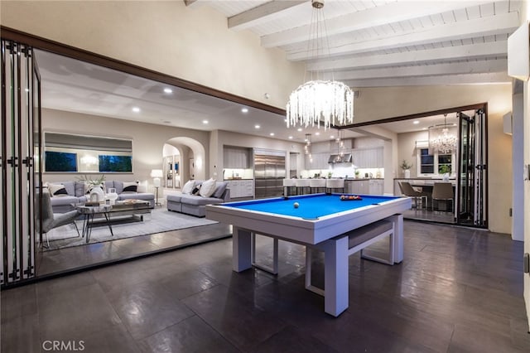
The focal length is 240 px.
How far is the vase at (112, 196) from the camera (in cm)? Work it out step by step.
Endpoints: (112, 188), (112, 205)
True size ≈ 36.9 cm
Apparent size = 205 − 188 = 17 px
Distance from the camera = focal length × true size / apparent size = 240 × 36.9 / 17 = 520.9 cm
